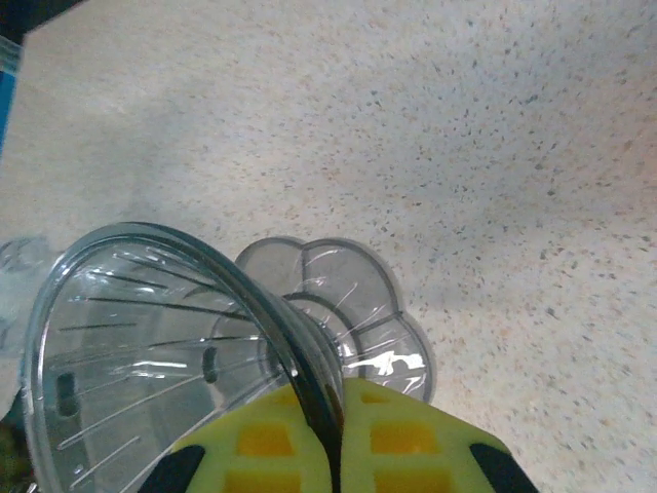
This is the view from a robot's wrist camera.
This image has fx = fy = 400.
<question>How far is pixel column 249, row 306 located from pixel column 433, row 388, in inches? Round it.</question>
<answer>8 inches</answer>
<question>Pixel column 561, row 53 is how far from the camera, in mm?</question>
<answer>240 millimetres, roughly.</answer>
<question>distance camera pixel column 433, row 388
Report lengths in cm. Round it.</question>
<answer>Pixel column 433, row 388 sits about 24 centimetres away.</answer>
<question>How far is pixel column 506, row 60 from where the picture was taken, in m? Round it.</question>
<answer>I'd estimate 0.26 metres.</answer>
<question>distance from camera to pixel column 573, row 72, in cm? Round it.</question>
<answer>It's 24 centimetres away.</answer>
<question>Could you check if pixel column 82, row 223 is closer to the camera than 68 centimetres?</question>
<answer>yep</answer>
